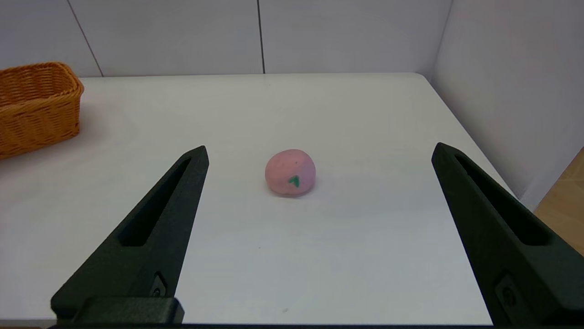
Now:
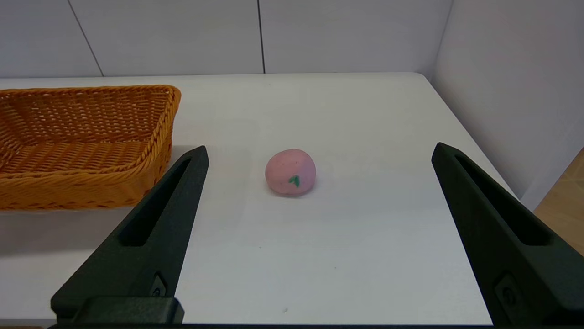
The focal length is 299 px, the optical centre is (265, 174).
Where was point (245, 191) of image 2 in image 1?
[245, 191]
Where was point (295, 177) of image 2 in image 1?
[295, 177]
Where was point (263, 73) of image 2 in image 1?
[263, 73]
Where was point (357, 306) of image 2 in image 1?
[356, 307]
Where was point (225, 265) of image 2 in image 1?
[224, 265]
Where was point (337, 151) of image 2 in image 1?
[337, 151]
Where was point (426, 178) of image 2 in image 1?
[426, 179]
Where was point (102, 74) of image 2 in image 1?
[102, 74]
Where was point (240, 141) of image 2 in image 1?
[240, 141]
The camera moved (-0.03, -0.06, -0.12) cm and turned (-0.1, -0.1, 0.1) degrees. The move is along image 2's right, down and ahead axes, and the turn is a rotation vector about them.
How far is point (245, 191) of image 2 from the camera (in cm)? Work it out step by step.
Match in image 1: (245, 191)
Lens distortion: small
Without the rotation = (245, 191) rotated by (0.1, 0.1, -0.1) degrees = (246, 191)
Parallax in x = 246 - 245 = 1 px, too small to triangulate
Depth ≈ 43.8 cm
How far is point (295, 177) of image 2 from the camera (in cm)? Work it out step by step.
Match in image 1: (295, 177)
Lens distortion: small
Without the rotation = (295, 177) rotated by (0.1, 0.1, -0.1) degrees = (296, 176)
Parallax in x = 296 - 295 = 1 px, too small to triangulate
Depth ≈ 41.2 cm
